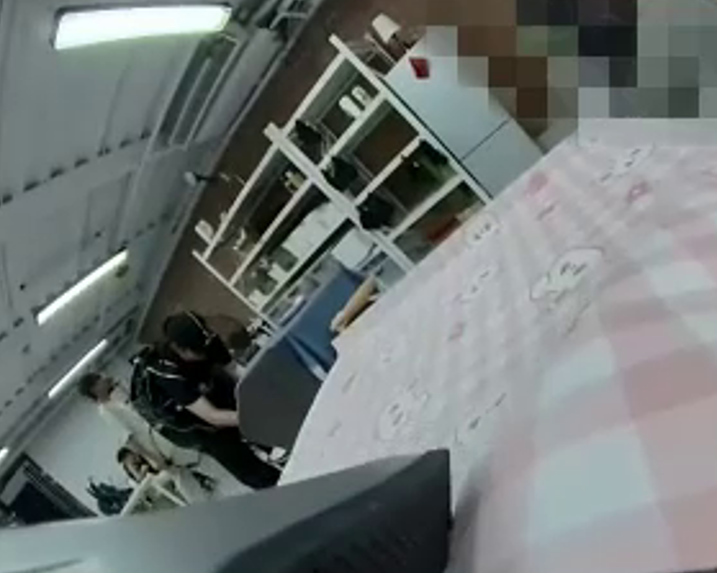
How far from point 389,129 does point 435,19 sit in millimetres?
1003

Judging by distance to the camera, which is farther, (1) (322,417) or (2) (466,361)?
(1) (322,417)

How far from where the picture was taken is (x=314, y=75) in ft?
10.971

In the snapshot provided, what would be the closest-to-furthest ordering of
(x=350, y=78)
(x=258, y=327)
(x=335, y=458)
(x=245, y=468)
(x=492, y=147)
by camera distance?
(x=335, y=458) → (x=245, y=468) → (x=492, y=147) → (x=350, y=78) → (x=258, y=327)

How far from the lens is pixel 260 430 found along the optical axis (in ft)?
5.329

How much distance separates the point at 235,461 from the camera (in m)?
2.148

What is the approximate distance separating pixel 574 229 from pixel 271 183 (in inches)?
151.56

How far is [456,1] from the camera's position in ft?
8.286

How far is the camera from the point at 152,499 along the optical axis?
4400 mm

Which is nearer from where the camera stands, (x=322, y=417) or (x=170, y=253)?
(x=322, y=417)

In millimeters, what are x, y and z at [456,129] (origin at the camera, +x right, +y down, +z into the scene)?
(650, -1112, 2553)

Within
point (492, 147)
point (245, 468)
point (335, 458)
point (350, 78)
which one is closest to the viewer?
point (335, 458)

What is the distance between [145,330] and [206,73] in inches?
178.20

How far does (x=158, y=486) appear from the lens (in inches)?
167.55

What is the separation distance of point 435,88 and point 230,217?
236.7 cm

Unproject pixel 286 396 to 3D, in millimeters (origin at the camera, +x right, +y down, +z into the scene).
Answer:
(-328, 486, 1751)

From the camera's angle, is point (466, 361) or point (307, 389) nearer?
point (466, 361)

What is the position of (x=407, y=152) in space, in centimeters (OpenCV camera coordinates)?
(33.4, -99.3, 278.8)

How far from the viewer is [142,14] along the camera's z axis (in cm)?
172.2

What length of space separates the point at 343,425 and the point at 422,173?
2594 millimetres

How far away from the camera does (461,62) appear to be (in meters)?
2.289

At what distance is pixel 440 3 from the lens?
2.584 meters

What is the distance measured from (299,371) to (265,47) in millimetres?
2793
